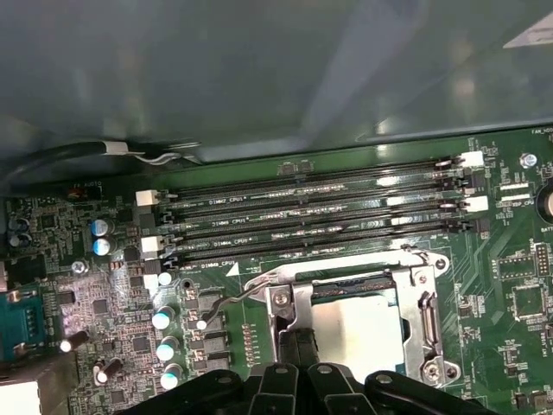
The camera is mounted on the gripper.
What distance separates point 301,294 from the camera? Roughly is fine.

16 centimetres.

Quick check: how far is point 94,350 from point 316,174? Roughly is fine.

14 centimetres.

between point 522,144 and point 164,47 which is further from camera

Point 522,144.

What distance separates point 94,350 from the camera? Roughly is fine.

17 centimetres.

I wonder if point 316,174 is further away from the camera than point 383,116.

Yes.

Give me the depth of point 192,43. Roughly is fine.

6 centimetres.

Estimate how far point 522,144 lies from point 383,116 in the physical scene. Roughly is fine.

10 centimetres.

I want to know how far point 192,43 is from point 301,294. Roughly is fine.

13 centimetres.

